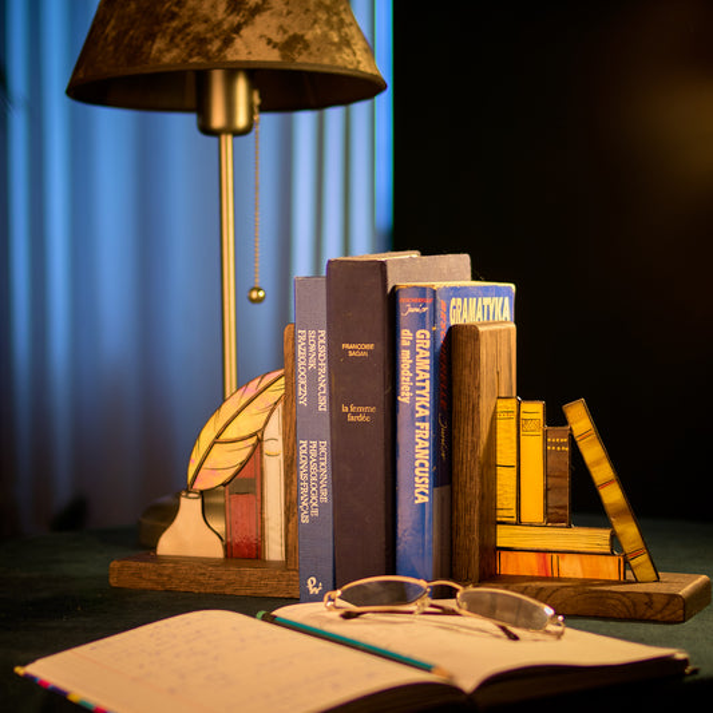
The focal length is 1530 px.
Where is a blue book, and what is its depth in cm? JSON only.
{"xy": [313, 440], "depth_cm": 97.5}
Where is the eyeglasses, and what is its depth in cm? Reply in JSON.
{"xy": [466, 602], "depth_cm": 85.9}
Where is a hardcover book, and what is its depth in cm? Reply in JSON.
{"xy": [369, 400], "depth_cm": 94.4}
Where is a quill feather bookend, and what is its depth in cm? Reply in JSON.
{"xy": [248, 498], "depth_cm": 102.4}
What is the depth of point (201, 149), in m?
1.61
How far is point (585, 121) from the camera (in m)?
1.36
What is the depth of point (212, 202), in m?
1.61
